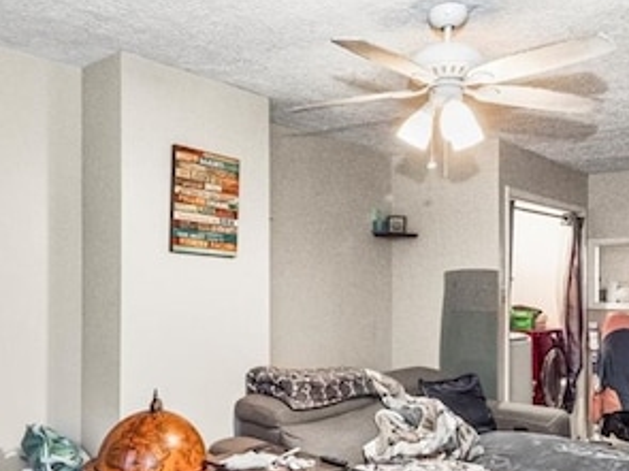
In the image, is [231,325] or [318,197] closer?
[231,325]

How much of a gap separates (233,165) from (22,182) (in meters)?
1.04

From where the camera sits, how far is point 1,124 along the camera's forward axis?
3107 mm

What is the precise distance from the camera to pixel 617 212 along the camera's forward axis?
5.96 m

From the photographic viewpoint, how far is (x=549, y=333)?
18.3 feet

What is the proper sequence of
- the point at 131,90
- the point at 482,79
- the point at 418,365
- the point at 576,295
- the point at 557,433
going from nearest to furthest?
the point at 482,79
the point at 131,90
the point at 557,433
the point at 418,365
the point at 576,295

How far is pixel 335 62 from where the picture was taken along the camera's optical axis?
3.27 m

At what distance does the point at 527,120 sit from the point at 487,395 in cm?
189

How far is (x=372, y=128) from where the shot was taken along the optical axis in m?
4.49

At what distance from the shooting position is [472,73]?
8.50ft

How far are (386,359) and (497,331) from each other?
0.88 meters

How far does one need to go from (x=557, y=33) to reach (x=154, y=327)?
7.22 feet

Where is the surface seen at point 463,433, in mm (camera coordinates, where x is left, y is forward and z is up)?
(-806, 3547, -1077)

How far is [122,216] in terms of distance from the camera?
308 centimetres

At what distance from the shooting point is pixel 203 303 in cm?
340

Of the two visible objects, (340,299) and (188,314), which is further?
(340,299)

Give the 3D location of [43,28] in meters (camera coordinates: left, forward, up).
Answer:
(1.14, 2.90, 0.86)

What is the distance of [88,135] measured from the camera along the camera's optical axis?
333 centimetres

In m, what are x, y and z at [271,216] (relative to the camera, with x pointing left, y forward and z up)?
(0.27, 4.26, 0.11)

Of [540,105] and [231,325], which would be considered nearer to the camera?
[540,105]

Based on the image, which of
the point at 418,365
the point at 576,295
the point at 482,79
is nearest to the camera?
the point at 482,79

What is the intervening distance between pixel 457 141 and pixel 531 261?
461 centimetres

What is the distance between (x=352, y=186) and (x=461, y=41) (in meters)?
1.99
